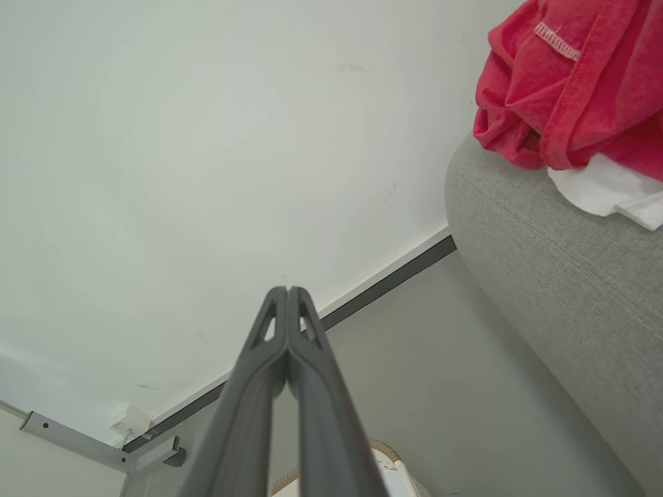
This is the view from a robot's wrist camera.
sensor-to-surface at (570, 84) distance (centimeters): 22
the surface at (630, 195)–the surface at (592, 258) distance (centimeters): 4
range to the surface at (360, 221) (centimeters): 72
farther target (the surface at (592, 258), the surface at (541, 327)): surface at (541, 327)
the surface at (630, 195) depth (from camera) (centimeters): 22
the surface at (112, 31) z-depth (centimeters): 49
